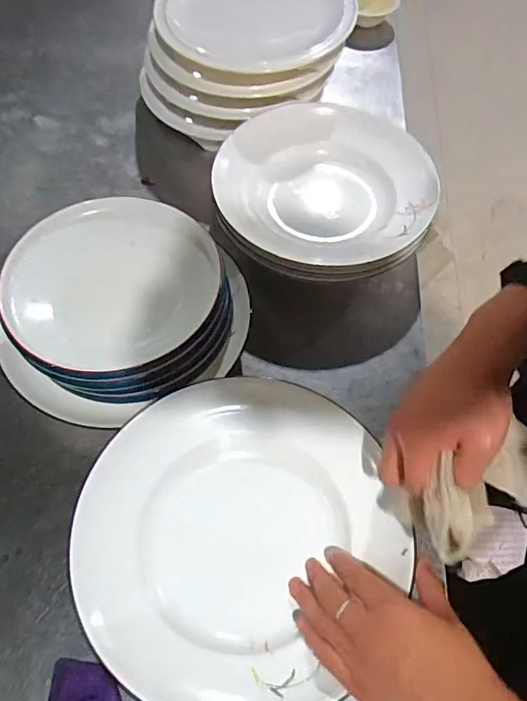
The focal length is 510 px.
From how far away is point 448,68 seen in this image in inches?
61.82

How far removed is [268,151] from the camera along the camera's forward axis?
0.757m

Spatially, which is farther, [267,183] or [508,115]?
[508,115]

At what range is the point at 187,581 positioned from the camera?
0.448 m

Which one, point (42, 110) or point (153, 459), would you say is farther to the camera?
point (42, 110)

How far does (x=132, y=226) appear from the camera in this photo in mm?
611

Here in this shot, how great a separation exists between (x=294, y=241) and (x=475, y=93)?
1.346 m

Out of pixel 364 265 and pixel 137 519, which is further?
pixel 364 265

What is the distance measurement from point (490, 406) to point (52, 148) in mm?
775

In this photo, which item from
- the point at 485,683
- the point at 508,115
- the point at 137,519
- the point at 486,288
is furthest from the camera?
the point at 508,115

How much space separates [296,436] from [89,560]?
8.64 inches

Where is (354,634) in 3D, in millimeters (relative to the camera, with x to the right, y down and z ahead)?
(69, 216, 374)

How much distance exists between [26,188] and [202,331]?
415 mm

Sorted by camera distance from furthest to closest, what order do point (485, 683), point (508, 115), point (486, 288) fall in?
point (508, 115) > point (486, 288) > point (485, 683)

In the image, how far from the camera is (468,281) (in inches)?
63.58

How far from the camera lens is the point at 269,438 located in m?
0.510

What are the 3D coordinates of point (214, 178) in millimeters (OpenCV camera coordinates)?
(-63, -222, 679)

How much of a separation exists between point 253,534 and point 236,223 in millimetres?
382

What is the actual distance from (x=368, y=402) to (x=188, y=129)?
0.520 m

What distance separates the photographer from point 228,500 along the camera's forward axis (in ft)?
1.617

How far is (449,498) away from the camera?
14.99 inches

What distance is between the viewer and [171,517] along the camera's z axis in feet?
1.557

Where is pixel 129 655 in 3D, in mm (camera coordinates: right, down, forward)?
(-106, 243, 393)
